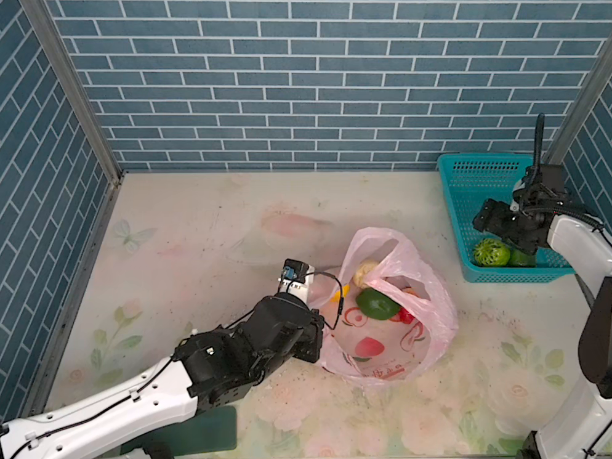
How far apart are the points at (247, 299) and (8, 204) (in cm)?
49.3
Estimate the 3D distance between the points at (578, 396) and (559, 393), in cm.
34.2
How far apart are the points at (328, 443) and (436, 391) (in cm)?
22.7
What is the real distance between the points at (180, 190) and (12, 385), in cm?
56.5
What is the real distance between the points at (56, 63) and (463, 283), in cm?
102.2
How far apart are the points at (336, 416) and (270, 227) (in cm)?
46.9
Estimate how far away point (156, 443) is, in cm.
67.6
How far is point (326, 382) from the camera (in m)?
0.875
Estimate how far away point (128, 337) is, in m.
0.938
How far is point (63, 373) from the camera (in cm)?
89.0
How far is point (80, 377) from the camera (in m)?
0.885
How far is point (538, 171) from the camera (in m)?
0.780
